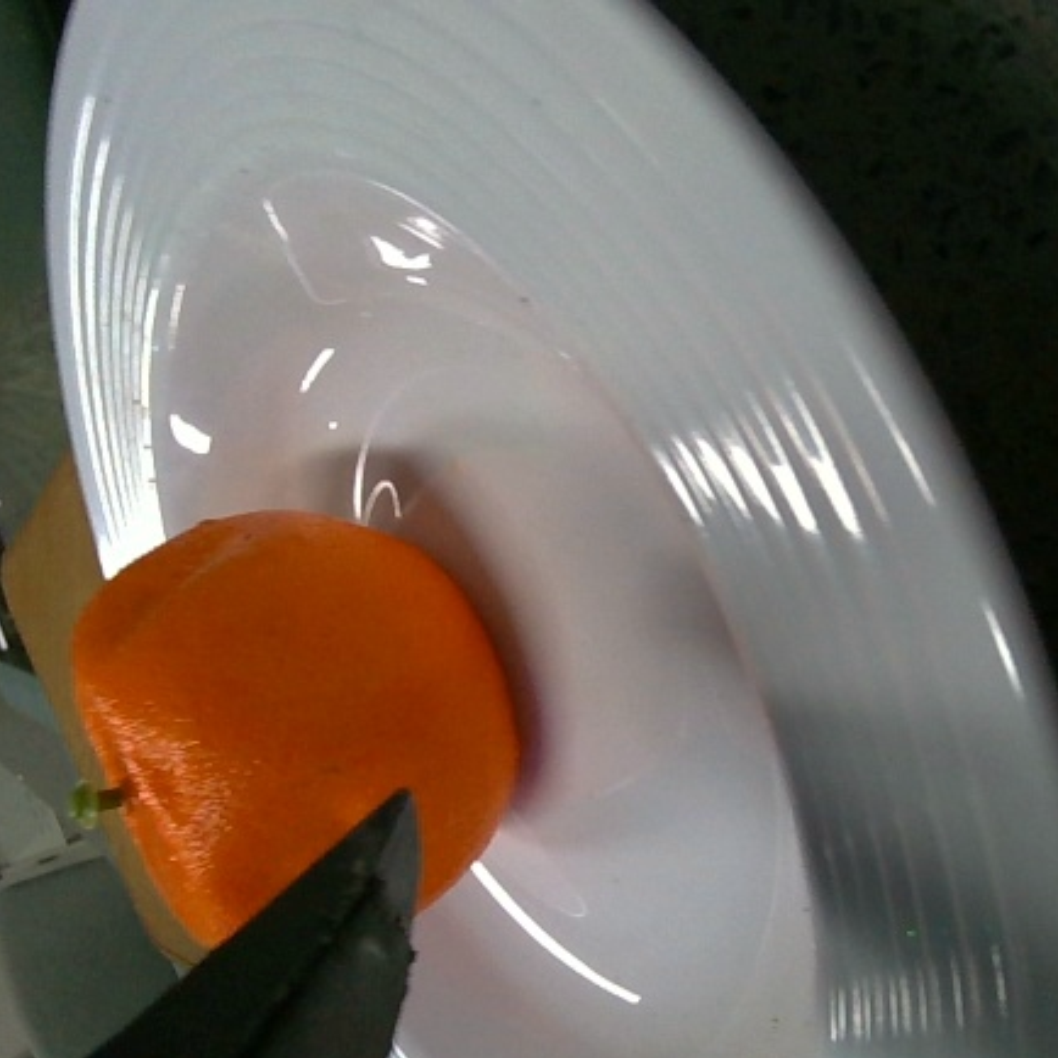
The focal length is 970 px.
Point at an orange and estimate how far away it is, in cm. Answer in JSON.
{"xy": [284, 669], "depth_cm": 13.3}
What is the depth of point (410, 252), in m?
0.127
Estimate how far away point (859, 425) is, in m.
0.064
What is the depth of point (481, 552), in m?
0.151
